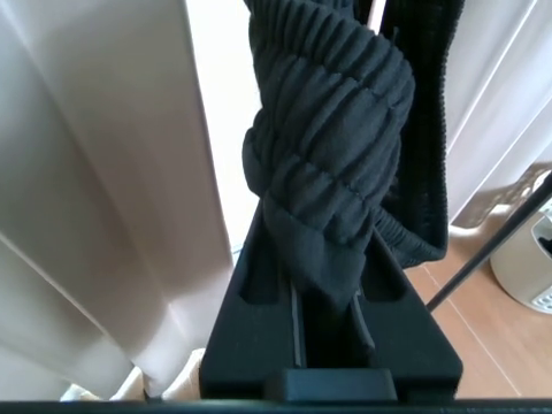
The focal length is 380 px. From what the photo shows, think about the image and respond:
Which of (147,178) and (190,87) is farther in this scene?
(147,178)

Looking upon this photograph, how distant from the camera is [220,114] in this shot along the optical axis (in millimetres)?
433

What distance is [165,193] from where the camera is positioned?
51.9 cm

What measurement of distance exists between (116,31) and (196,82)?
0.086 m

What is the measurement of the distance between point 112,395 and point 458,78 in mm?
1115

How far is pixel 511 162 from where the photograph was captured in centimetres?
102.5

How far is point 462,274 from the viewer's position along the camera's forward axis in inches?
30.93

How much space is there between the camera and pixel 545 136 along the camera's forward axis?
0.941 m

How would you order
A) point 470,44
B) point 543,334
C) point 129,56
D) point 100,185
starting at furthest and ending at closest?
point 543,334 → point 470,44 → point 100,185 → point 129,56

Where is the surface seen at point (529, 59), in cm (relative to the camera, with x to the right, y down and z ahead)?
(47.3, -27.6, 69.0)

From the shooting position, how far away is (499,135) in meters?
0.843

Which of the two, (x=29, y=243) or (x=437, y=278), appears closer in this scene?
(x=29, y=243)

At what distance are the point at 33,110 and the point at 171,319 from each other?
620 millimetres

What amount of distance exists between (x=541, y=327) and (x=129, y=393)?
4.060 ft

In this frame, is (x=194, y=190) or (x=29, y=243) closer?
(x=29, y=243)

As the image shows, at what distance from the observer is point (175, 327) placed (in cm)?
89.2

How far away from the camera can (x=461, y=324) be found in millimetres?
1152

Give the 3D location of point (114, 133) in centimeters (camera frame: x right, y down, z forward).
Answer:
(-17.9, -8.1, 41.6)

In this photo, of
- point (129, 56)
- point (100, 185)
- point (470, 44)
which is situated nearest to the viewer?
point (129, 56)

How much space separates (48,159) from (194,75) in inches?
6.63

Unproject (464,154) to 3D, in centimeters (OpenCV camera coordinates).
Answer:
(45.9, -12.9, 91.2)

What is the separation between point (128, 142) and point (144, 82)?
0.082 meters

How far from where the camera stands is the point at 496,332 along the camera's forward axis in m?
1.135
